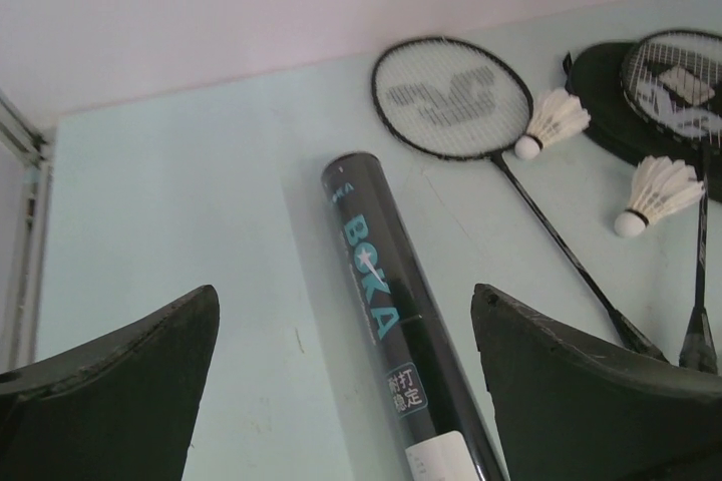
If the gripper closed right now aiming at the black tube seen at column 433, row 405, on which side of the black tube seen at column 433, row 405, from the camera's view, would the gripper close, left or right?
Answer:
left
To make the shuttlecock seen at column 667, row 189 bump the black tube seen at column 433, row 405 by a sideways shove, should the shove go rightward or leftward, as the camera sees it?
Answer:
leftward
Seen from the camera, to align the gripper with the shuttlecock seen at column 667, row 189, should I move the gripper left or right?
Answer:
right
